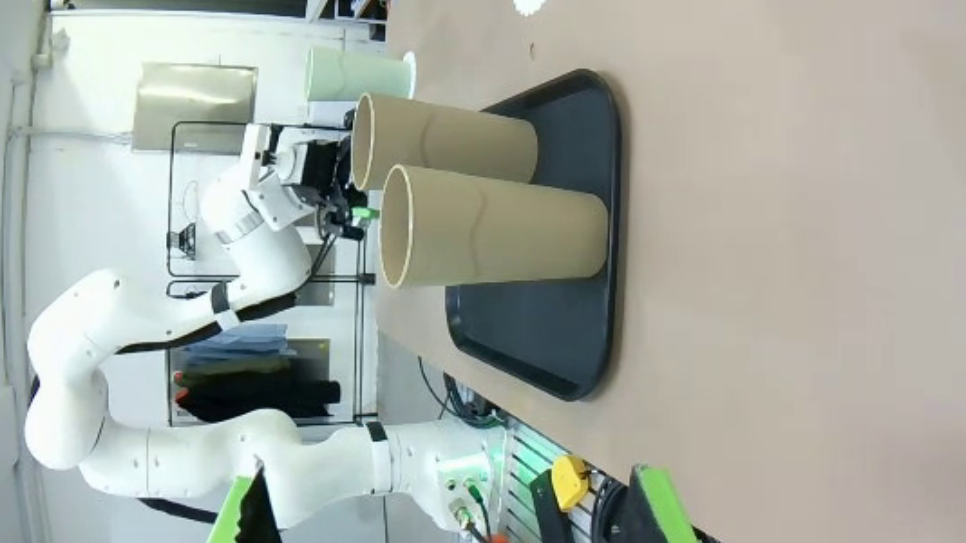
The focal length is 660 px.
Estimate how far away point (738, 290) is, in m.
0.35
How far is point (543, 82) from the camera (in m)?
0.57
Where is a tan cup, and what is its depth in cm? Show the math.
Location: (398, 131)
Endpoints: (353, 142), (536, 142)
Span in pixels = 536 - 353 = 183 px
Real span ≈ 16.7 cm
Distance from the camera = focal length × real span / span in pixels = 660 × 16.7 / 183 = 60.2 cm
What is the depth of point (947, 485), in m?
0.22
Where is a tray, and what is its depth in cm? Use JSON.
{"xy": [543, 332], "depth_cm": 57.7}
